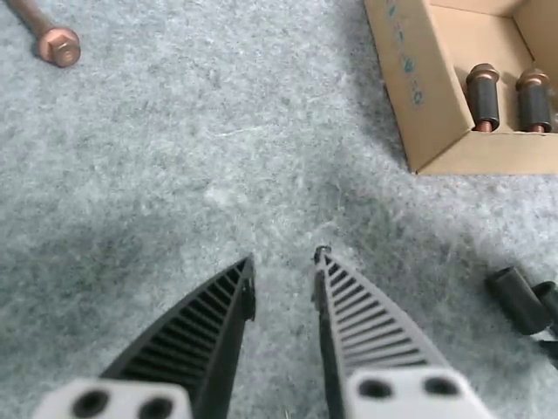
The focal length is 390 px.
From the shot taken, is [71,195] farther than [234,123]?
No

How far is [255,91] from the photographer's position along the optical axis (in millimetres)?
234

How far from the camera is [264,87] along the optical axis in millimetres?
237

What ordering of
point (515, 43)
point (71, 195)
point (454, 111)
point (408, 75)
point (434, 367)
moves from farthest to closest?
point (515, 43)
point (408, 75)
point (454, 111)
point (71, 195)
point (434, 367)

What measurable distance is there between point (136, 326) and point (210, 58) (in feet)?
0.508

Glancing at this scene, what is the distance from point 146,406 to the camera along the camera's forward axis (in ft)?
0.233

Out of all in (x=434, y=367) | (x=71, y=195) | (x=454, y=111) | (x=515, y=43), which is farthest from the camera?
(x=515, y=43)

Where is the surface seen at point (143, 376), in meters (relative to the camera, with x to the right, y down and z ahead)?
(-0.028, 0.035, 0.081)

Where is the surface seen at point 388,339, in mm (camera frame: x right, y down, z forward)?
(25, 30, 91)

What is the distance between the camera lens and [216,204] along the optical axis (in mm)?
199

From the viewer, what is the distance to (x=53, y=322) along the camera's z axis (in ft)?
0.525

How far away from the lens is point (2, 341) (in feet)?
0.501

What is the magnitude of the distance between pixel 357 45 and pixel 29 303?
0.244m

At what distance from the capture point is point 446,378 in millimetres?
78

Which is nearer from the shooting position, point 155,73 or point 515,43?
point 155,73

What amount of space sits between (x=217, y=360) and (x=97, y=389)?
2.6 cm

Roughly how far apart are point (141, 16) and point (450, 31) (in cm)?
22.6

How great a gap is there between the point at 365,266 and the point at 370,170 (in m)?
0.060

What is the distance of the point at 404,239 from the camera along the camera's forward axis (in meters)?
0.222

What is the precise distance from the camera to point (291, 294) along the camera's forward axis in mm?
192

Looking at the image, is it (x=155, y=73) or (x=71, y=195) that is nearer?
(x=71, y=195)

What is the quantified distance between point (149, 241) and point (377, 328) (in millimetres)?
123

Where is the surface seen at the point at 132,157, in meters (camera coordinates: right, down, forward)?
(-0.073, -0.025, 0.197)
